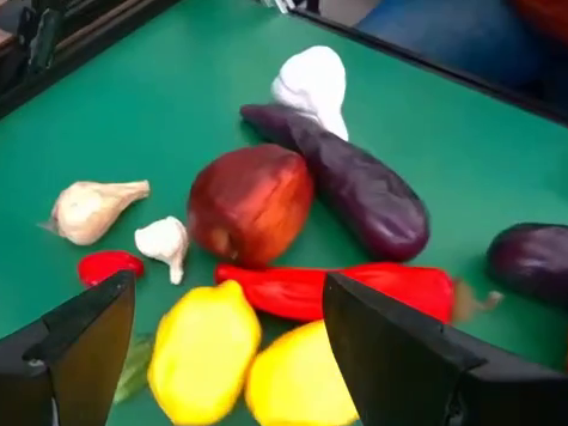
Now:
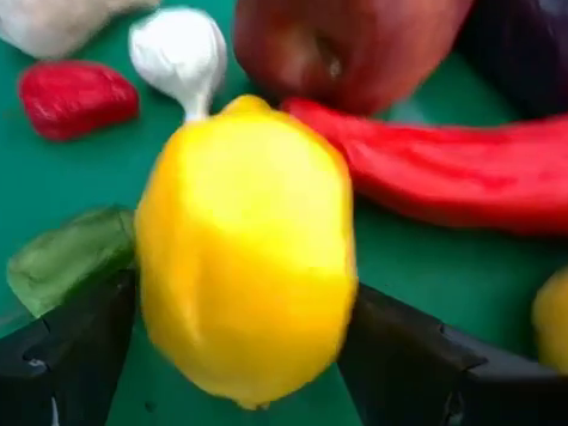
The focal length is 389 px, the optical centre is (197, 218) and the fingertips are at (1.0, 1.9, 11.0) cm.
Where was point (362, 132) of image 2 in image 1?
[255, 279]
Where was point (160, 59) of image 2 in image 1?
[153, 248]
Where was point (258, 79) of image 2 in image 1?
[205, 250]
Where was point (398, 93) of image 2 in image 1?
[274, 256]
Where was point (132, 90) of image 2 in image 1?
[139, 263]
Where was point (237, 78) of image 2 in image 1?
[194, 248]
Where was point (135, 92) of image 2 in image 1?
[141, 263]
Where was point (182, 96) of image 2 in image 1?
[167, 261]
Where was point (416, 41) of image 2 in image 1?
[273, 235]
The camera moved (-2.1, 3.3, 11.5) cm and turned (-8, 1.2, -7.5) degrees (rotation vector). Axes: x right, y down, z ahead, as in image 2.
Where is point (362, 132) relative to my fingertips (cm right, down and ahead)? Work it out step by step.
Same point in image 1: (255, 279)
Lens distortion: small
Without the rotation = (255, 279) rotated by (8, -1.2, 7.5) degrees = (241, 231)
Parallax in x = 241 − 362 = -121 px
Pixels from centre = 241 − 197 = 44 px
Depth = (focal length × move right − pixels from centre × move ahead) ÷ parallax = (389 × (-2.1) − 44 × 11.5) ÷ (-121) = (-816.9 − 506) ÷ (-121) = -1322.9 ÷ (-121) = 10.9 cm
Right of the camera = (x − centre x) × depth ÷ focal length = (362 − 197) × 10.9 ÷ 389 = 4.6 cm
Down from the camera = (y − centre y) × depth ÷ focal length = (132 − 218) × 10.9 ÷ 389 = -2.4 cm
From the fingertips = (right, down, depth) − fingertips = (4.6, -2.4, 10.9) − (1.0, 1.9, 11.0) = (3.6, -4.3, -0.1) cm
Would closing now pinch that exact spot? no
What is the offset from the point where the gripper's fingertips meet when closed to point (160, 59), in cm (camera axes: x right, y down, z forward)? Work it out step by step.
Same point in image 1: (153, 248)
Lens distortion: small
Without the rotation = (153, 248) rotated by (8, -1.2, 7.5) degrees = (145, 187)
Parallax in y = 187 − 59 = 128 px
Pixels from centre = 187 − 218 = -31 px
Depth = (focal length × move down − pixels from centre × move ahead) ÷ parallax = (389 × 3.3 − (-31) × 11.5) ÷ 128 = (1283.7 − (-356.5)) ÷ 128 = 1640.2 ÷ 128 = 12.8 cm
Right of the camera = (x − centre x) × depth ÷ focal length = (160 − 197) × 12.8 ÷ 389 = -1.2 cm
Down from the camera = (y − centre y) × depth ÷ focal length = (59 − 218) × 12.8 ÷ 389 = -5.2 cm
From the fingertips = (right, down, depth) − fingertips = (-1.2, -5.2, 12.8) − (1.0, 1.9, 11.0) = (-2.2, -7.1, 1.8) cm
Would closing now pinch that exact spot? no
